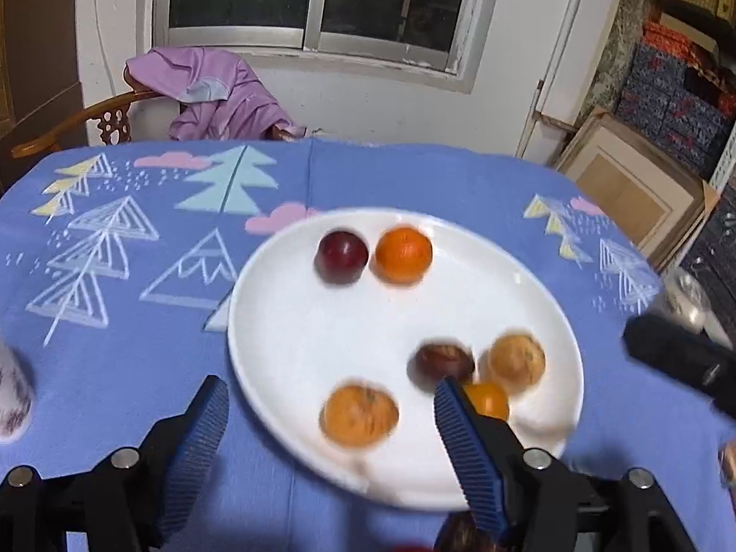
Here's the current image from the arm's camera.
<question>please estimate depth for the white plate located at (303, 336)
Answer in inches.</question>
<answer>10.5 in</answer>
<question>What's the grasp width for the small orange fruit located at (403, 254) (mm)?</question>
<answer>45 mm</answer>
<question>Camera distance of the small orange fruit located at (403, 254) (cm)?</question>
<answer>29.7 cm</answer>
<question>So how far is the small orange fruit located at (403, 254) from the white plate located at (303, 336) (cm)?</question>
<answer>10.2 cm</answer>
